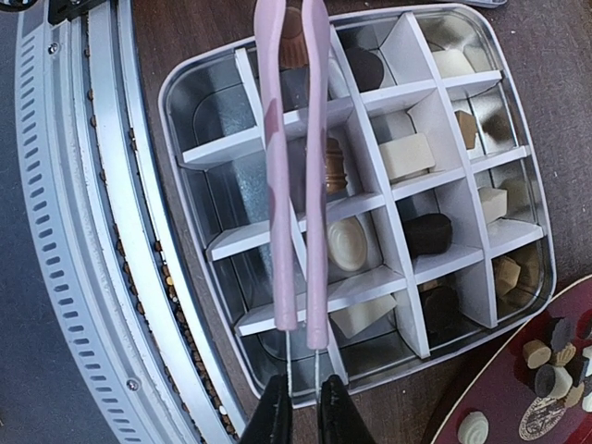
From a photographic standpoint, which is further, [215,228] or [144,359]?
[144,359]

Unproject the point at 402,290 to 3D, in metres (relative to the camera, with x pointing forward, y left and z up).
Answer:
(0.153, -0.053, -0.037)

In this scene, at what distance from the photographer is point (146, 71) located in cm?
18.5

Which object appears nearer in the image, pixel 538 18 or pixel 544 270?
pixel 544 270

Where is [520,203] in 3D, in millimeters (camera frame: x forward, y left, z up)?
(158, -133, 9)

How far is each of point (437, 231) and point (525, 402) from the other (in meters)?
0.213

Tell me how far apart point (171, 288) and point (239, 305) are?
59mm

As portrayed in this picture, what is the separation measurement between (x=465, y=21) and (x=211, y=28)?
0.163 metres

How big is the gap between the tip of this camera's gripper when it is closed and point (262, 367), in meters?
0.079

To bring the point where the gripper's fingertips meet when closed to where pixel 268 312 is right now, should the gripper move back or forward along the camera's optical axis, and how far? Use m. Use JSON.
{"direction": "forward", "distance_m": 0.069}

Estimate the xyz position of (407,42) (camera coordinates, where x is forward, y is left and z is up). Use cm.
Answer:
(14.5, -5.8, 9.6)

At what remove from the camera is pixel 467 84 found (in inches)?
5.50

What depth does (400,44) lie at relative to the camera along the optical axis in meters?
0.151

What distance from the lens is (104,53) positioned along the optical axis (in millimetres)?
182

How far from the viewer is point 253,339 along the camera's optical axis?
0.176 m

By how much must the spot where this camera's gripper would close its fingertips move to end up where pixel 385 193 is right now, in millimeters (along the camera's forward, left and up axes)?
(48, -37, 66)

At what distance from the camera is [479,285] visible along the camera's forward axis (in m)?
0.150

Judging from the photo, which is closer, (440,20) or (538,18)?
(440,20)

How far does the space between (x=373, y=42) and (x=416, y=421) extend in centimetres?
27.4

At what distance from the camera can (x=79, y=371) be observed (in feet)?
0.636

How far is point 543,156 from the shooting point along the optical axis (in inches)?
7.50

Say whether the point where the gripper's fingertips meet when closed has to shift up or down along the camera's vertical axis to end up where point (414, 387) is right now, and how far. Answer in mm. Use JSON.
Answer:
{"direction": "down", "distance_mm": 70}

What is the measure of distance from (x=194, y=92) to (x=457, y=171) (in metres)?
0.146

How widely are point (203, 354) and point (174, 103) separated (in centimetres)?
16.2

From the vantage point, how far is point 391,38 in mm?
156
